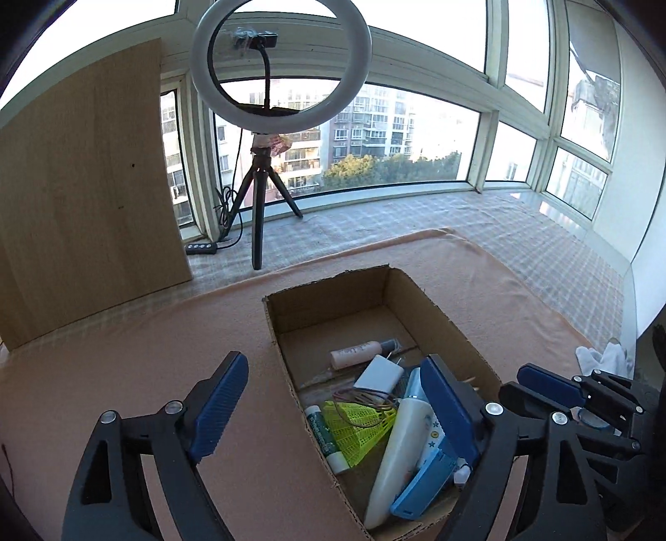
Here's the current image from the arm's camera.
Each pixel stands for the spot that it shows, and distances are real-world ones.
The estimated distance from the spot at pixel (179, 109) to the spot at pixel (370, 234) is 44.4 centimetres.
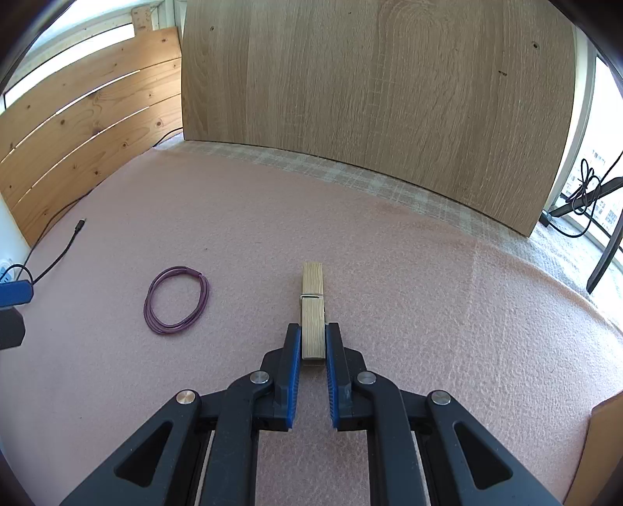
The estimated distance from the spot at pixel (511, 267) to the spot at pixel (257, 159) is 29.4 centimetres.
